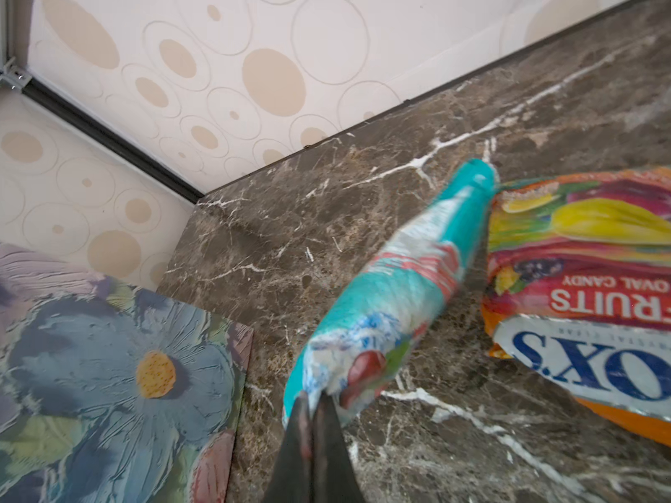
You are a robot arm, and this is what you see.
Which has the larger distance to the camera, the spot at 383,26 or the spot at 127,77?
the spot at 127,77

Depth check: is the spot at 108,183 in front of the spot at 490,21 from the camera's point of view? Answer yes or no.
no

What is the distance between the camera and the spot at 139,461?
0.215m

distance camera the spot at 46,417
0.171m

